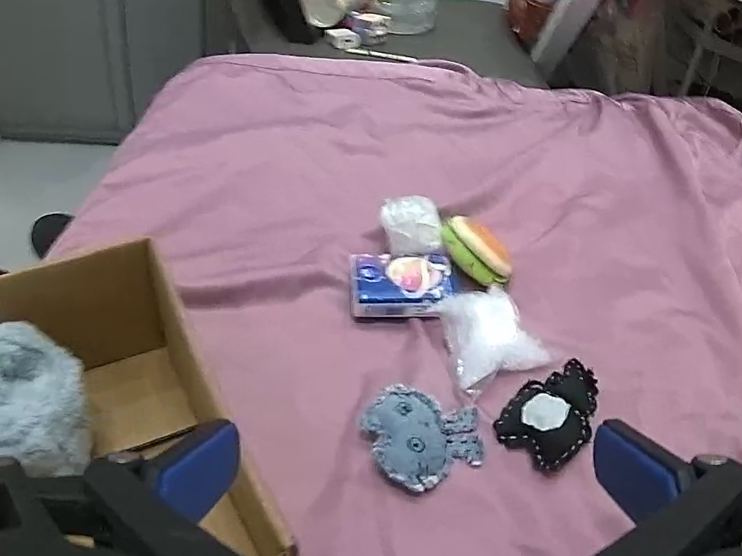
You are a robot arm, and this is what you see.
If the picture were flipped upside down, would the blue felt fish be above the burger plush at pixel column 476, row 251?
yes
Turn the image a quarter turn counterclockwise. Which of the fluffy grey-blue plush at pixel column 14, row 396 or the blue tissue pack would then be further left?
the blue tissue pack
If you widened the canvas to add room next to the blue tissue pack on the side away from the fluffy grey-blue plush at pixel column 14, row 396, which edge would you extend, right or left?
right
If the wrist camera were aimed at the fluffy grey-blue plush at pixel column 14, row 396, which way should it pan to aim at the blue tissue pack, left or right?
right
